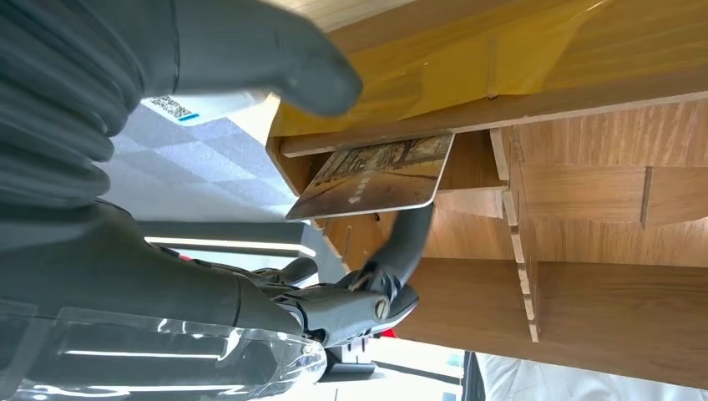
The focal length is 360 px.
Prompt: what depth is the surface at <420, 201> at
Response: 9.9 cm

Prompt: Let me know the depth of the surface at <327, 125>.
Response: 15.3 cm

Prompt: Could you estimate how far the surface at <318, 205> is from the camera?
Response: 12.1 cm

